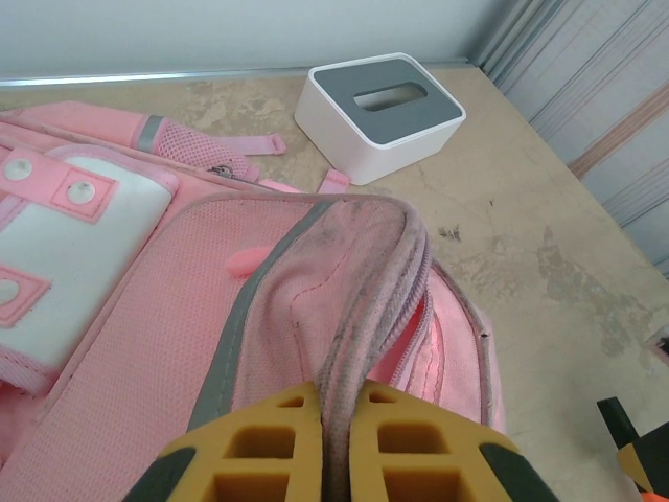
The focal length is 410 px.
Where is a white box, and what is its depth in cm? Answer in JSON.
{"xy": [372, 130], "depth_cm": 41.6}
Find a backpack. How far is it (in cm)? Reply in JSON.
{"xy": [168, 282], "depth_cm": 19.5}
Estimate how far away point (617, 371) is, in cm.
44.5
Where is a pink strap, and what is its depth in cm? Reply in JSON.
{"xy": [270, 143], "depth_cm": 43.7}
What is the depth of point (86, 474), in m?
0.15
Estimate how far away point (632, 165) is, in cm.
63.4
